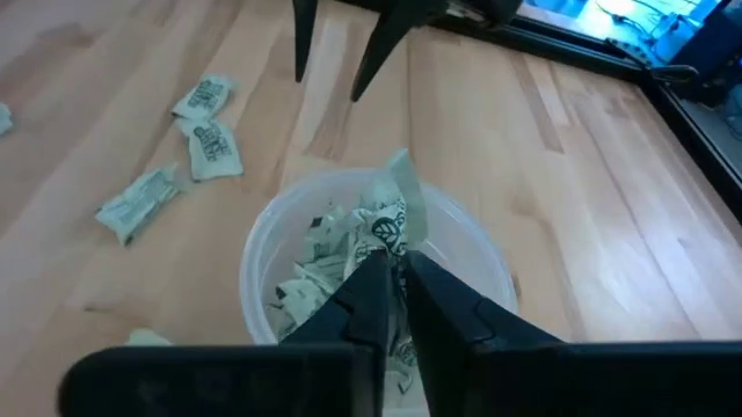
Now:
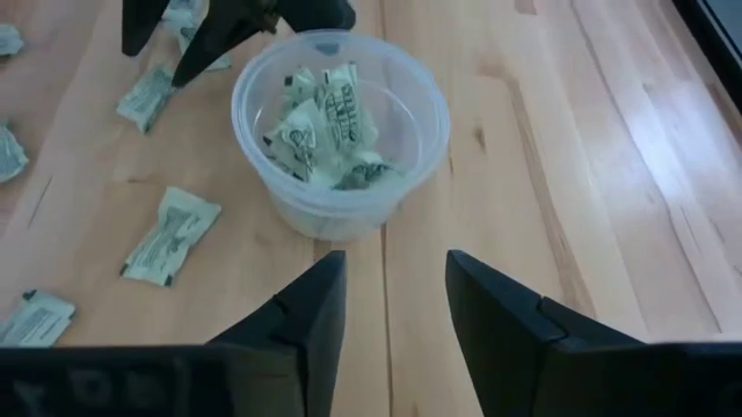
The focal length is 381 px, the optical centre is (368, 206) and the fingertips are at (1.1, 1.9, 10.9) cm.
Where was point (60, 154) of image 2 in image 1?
[8, 267]
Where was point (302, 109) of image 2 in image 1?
[327, 257]
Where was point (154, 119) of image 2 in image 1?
[140, 230]
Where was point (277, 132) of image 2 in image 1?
[295, 283]
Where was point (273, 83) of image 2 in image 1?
[298, 224]
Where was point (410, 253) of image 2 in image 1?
out of view
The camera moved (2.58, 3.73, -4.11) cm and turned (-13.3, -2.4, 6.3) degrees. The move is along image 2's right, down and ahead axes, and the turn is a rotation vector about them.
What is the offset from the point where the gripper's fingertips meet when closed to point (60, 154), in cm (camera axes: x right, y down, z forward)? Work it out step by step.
In image 1: (8, 267)
Lens distortion: small
With the camera's turn undone = (8, 267) rotated by (13.3, 2.4, -6.3) degrees = (48, 214)
Shift in y = 214 - 154 = 60 px
Pixels from centre = 214 - 206 = 8 px
Depth = (focal length * move down - pixels from centre * move ahead) / shift = (381 * 3.73 - 8 * (-4.11)) / 60 = (1421.13 - (-32.88)) / 60 = 1454.01 / 60 = 24.2 cm
Right of the camera ~ -19.9 cm
Down from the camera ~ -3.4 cm
Offset = (right, down, depth) - fingertips = (-19.9, -3.4, 24.2) - (1.1, 1.9, 10.9) = (-21.0, -5.3, 13.3) cm
Between the fingers? no
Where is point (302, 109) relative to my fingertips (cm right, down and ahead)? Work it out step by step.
In image 1: (327, 257)
Lens distortion: small
With the camera's turn undone = (327, 257) rotated by (13.3, 2.4, -6.3) degrees = (344, 172)
Shift in y = 172 - 109 = 63 px
Pixels from centre = 172 - 206 = -34 px
Depth = (focal length * move down - pixels from centre * move ahead) / shift = (381 * 3.73 - (-34) * (-4.11)) / 63 = (1421.13 - 139.74) / 63 = 1281.39 / 63 = 20.3 cm
Right of the camera = (x - centre x) * depth / focal length = (302 - 368) * 20.3 / 381 = -3.5 cm
Down from the camera = (y - centre y) * depth / focal length = (109 - 206) * 20.3 / 381 = -5.2 cm
Offset = (right, down, depth) - fingertips = (-3.5, -5.2, 20.3) - (1.1, 1.9, 10.9) = (-4.6, -7.1, 9.4) cm
Between the fingers? no
